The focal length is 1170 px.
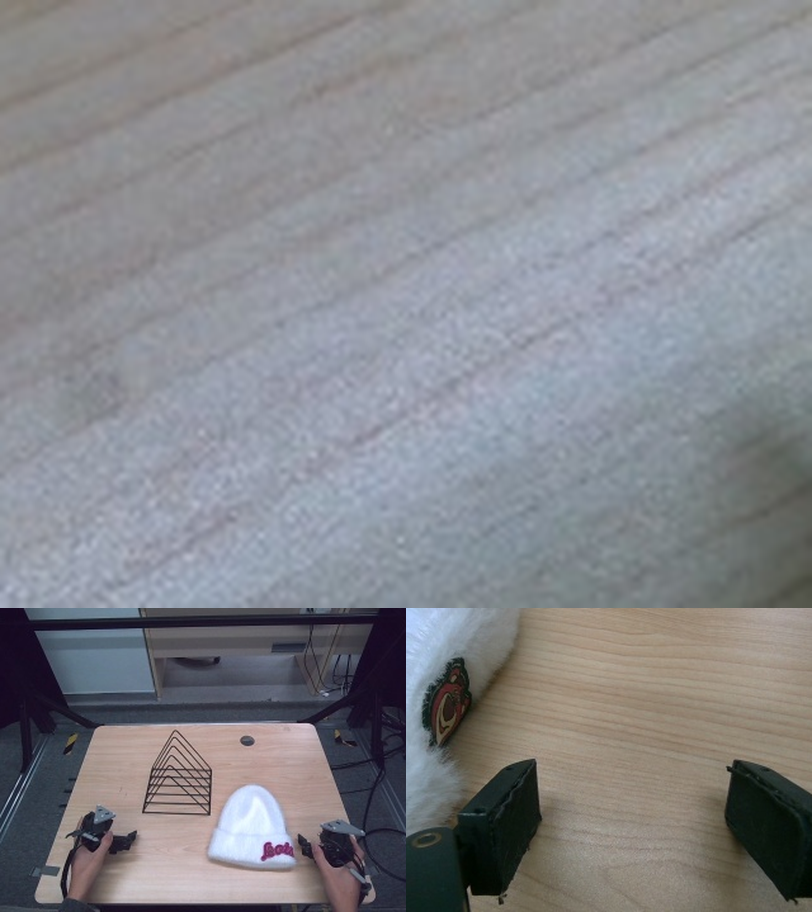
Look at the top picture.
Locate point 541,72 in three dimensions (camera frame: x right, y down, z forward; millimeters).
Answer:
(13, -23, 122)

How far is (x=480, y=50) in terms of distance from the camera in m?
0.121

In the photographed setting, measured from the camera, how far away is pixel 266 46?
117mm

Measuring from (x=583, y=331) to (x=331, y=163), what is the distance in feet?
0.091

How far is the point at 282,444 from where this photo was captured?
0.102 m

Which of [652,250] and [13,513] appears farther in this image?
[652,250]

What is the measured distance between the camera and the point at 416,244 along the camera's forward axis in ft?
0.367

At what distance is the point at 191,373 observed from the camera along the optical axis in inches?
4.05

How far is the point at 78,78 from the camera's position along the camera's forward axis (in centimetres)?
11.2

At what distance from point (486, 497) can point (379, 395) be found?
0.49 inches

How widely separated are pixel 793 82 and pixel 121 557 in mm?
81

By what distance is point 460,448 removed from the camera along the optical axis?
0.105 metres

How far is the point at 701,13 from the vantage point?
128mm

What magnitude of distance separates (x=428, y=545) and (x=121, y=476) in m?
0.026

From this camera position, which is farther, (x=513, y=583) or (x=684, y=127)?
(x=684, y=127)

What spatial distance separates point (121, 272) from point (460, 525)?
0.121ft

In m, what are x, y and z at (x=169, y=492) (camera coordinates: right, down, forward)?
(-0.020, 0.016, 0.099)

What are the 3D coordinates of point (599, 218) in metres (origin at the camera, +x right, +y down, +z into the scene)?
(0.018, -0.008, 0.117)

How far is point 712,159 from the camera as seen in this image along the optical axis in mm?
121

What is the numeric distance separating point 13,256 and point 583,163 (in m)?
0.055
